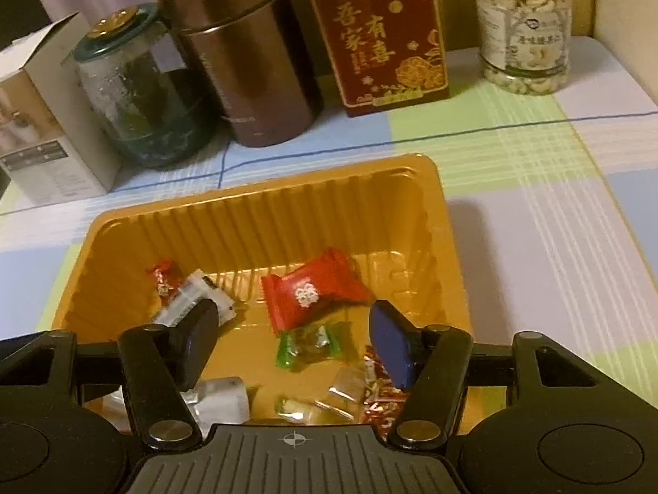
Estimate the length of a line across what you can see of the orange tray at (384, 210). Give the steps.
Actual size ≈ 14.3 cm
Edge pixels: (236, 188), (275, 396)
Size in the image = sqrt((275 - 236)^2 + (396 - 188)^2) = 212 px
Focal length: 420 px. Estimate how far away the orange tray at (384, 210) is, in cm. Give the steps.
Depth = focal length * actual size / size in the image = 420 * 14.3 / 212 = 28.3 cm
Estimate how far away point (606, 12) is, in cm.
35.2
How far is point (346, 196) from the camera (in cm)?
27.6
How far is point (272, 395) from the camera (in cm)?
25.0
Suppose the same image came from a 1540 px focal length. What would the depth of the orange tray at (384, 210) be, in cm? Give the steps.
Depth = focal length * actual size / size in the image = 1540 * 14.3 / 212 = 103.9 cm
